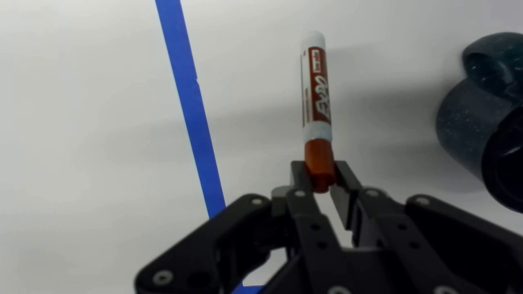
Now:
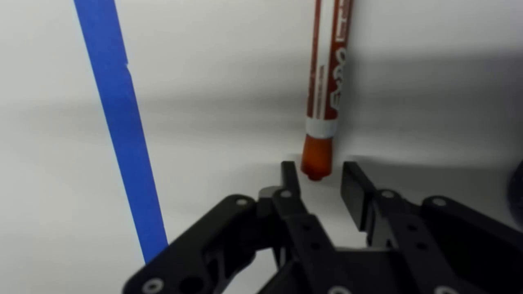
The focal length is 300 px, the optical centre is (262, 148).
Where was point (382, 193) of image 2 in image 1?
on the gripper
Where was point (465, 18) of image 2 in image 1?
[387, 32]
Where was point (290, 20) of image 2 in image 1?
[291, 44]
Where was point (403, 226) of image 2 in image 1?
on the gripper
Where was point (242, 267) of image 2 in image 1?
on the gripper
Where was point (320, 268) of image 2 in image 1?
on the gripper
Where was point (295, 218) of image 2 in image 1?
on the gripper
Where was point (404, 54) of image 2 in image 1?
[357, 55]
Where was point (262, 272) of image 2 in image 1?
hidden
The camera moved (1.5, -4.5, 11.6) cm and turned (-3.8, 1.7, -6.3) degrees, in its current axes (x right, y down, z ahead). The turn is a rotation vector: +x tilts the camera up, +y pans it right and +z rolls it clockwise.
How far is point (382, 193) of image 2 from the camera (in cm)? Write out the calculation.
In image 1: it moves with the camera, so can't triangulate
Estimated depth ≈ 12.7 cm
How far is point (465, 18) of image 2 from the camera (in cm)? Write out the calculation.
In image 1: (387, 32)
Lens distortion: small
With the camera's turn undone = (387, 32) rotated by (3.8, -1.7, 6.3) degrees = (393, 25)
Shift in x = 393 − 465 = -72 px
Pixels from centre = 393 − 262 = 131 px
Depth = (focal length × move right − pixels from centre × move ahead) ÷ shift = (300 × 1.5 − 131 × 11.6) ÷ (-72) = (450 − 1519.6) ÷ (-72) = -1069.6 ÷ (-72) = 14.9 cm
